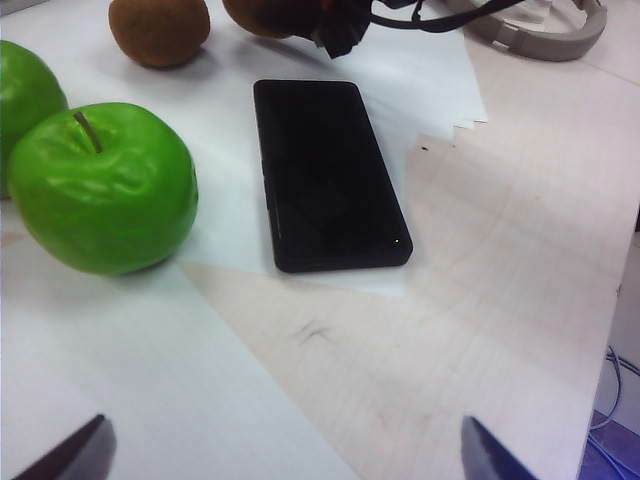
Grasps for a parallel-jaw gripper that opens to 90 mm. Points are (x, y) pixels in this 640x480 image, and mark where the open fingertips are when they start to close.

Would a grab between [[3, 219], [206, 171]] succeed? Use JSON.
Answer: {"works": true}

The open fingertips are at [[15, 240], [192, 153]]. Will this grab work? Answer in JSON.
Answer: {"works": true}

